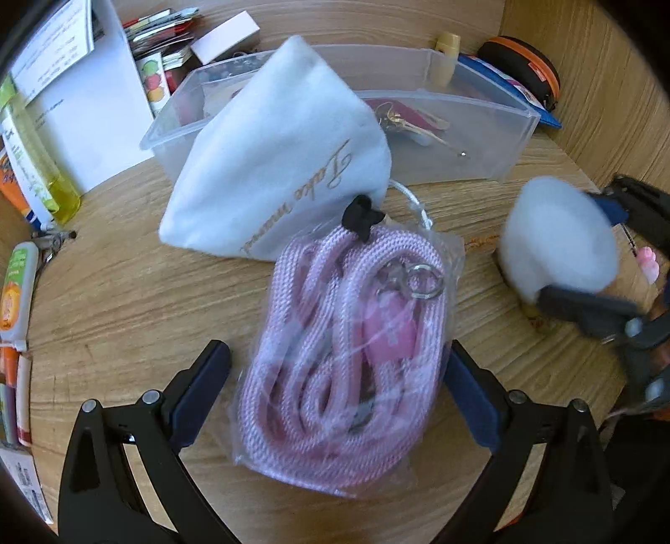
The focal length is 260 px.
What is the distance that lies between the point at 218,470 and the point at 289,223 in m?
0.119

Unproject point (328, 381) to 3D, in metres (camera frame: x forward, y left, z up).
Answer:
(0.092, 0.003, -0.043)

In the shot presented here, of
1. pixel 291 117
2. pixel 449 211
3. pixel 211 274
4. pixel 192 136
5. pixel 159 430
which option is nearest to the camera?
pixel 159 430

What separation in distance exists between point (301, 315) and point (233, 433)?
64 mm

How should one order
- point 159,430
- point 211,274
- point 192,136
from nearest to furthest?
point 159,430, point 192,136, point 211,274

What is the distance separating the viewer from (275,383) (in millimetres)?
90

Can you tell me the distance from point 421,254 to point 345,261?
34mm

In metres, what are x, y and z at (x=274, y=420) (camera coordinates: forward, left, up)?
(0.083, 0.023, -0.056)

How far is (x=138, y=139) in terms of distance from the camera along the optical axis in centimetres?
18.0

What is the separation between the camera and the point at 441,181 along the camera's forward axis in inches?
7.06

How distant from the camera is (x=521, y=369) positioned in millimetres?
108

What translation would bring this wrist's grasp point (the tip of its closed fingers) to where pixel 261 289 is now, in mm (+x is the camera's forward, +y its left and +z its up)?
(1, 38, 25)

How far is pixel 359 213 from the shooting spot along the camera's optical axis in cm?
10.1

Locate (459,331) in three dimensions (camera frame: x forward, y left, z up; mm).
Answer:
(121, -65, -31)

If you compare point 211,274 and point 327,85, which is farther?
point 211,274

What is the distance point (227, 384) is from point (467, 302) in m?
0.131

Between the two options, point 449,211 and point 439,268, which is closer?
point 439,268

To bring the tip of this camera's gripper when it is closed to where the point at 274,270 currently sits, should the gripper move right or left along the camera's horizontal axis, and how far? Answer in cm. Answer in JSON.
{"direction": "left", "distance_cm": 2.5}

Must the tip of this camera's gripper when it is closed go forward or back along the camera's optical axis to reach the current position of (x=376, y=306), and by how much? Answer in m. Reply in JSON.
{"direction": "back", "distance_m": 0.029}

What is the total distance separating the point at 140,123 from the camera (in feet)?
0.551

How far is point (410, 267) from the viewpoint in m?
0.107

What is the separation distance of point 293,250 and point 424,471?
0.118 meters

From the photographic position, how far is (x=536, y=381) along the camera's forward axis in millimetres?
103

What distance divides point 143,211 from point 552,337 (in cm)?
31.0

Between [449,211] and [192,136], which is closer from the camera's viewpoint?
[192,136]

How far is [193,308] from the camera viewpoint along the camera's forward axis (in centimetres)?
12.4

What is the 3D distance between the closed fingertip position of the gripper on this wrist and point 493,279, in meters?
0.102
